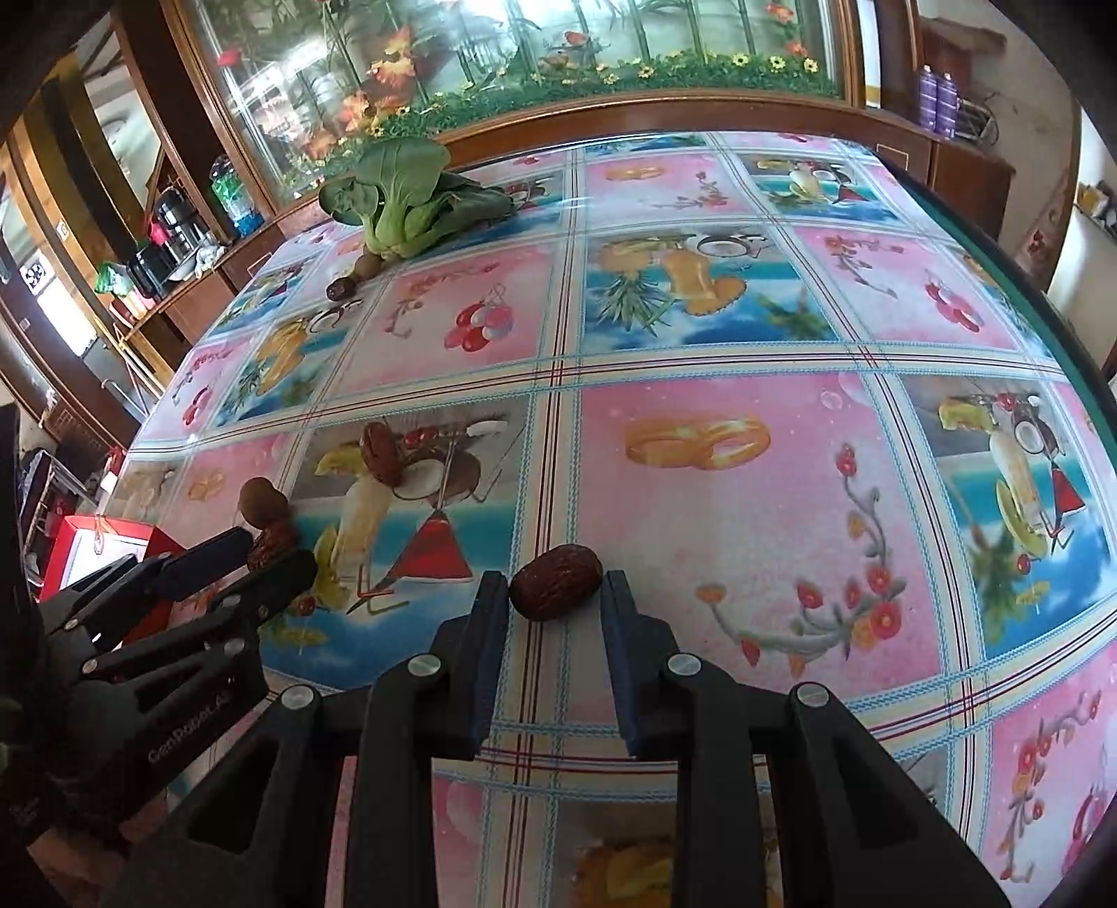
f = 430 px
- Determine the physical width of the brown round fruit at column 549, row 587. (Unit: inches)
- It measures about 0.7 in.
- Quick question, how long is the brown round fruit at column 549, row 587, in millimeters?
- That's around 27 mm.
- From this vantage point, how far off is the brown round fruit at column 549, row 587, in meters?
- Roughly 0.116 m.
